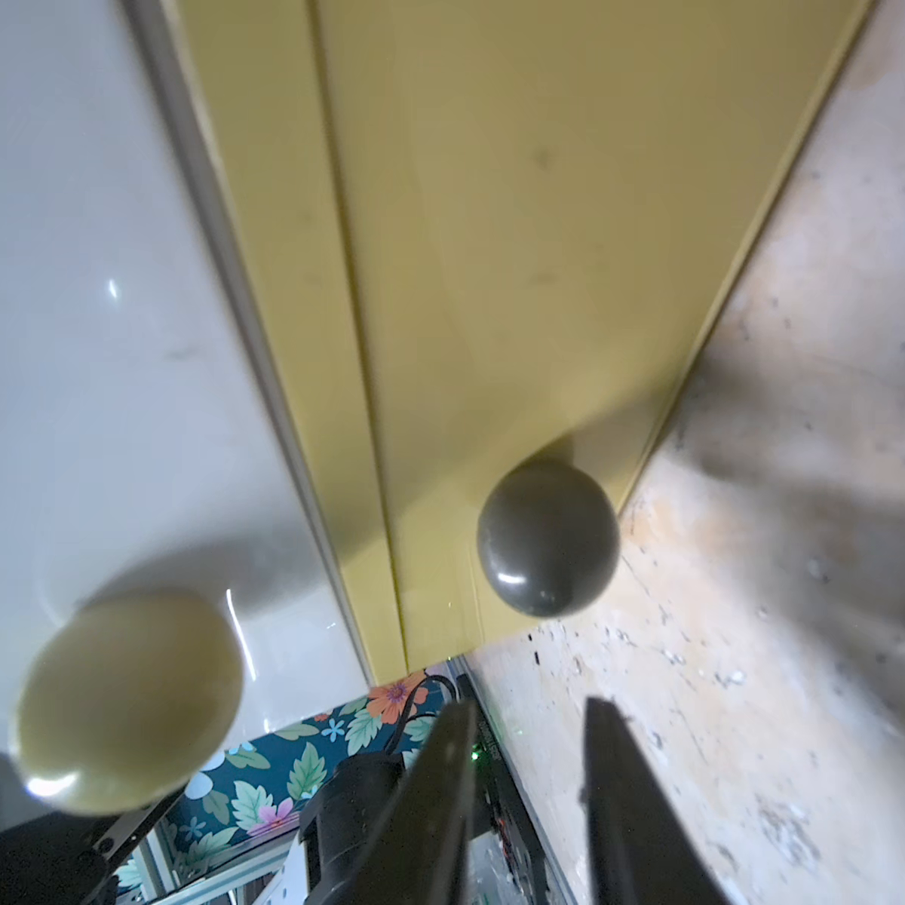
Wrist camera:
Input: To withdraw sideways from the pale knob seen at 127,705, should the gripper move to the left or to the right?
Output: Right
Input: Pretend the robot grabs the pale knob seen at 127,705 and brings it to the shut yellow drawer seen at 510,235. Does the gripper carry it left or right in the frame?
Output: Right
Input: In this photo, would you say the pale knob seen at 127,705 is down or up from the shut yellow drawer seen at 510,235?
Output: Down
